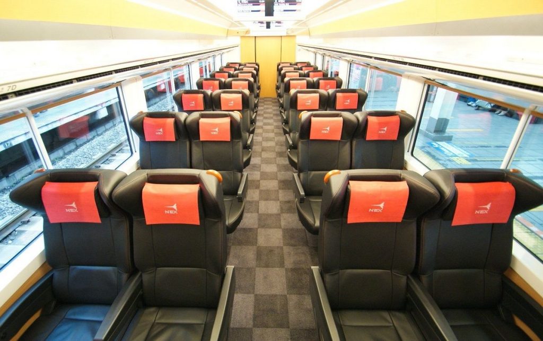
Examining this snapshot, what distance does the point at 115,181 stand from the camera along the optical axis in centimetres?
141

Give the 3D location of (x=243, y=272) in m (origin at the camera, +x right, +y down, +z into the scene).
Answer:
(-0.28, 1.01, 2.46)

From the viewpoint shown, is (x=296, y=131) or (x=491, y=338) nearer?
(x=491, y=338)

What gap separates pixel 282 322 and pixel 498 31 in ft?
7.67

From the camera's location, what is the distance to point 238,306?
7.00 feet

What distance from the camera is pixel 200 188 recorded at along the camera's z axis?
1.37m

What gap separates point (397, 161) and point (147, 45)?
10.5ft

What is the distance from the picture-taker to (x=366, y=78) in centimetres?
480

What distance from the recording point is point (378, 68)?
3.67m

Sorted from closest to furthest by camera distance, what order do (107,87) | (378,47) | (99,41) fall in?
(99,41) → (107,87) → (378,47)

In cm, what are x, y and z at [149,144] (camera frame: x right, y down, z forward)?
(-130, -28, 267)

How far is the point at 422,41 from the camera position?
7.16 feet

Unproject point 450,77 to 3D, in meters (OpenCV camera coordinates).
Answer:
(1.17, -0.61, 1.64)

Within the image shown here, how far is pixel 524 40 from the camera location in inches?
49.6

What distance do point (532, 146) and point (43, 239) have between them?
10.3m

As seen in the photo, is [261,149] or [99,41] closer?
[99,41]

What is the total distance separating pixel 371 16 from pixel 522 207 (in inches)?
101

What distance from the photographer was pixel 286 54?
1087 centimetres

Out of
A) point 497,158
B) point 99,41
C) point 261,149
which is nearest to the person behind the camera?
point 99,41

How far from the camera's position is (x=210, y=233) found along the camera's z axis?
1.48m

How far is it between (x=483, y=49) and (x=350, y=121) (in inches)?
46.6

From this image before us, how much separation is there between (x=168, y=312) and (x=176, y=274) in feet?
0.79
